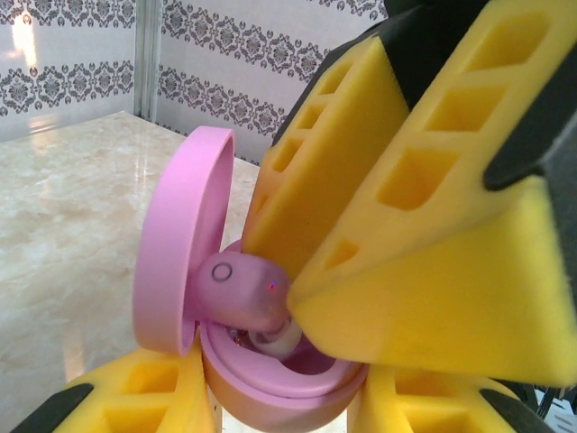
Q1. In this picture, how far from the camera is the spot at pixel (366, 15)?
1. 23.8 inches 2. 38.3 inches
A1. 1

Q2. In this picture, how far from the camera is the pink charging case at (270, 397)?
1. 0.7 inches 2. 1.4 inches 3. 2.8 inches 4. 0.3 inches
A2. 3

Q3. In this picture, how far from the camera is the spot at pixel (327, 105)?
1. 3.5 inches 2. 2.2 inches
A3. 1

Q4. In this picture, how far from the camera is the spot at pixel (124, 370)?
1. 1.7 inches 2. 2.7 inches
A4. 2

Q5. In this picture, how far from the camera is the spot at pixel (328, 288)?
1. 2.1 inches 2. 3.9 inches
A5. 1

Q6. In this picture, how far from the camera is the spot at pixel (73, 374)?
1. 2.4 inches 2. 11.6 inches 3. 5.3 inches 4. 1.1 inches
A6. 2

